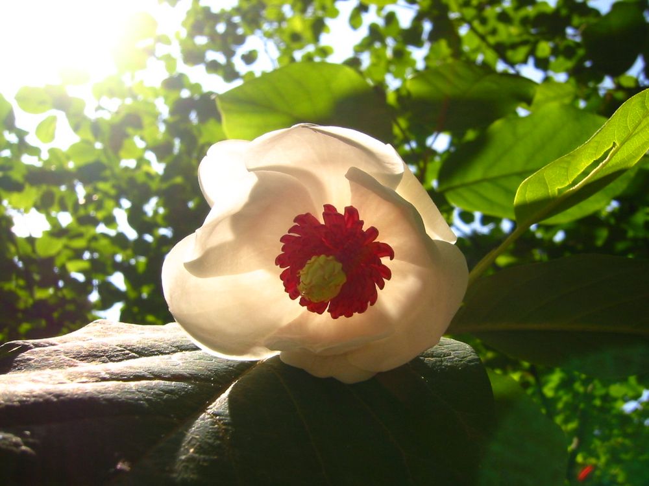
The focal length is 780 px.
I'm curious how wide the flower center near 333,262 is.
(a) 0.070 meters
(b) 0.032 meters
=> (b) 0.032 meters
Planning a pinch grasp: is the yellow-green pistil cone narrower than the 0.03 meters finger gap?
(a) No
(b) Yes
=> (b) Yes
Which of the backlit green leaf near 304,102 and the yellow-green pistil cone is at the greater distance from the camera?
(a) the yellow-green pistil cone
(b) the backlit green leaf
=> (b) the backlit green leaf
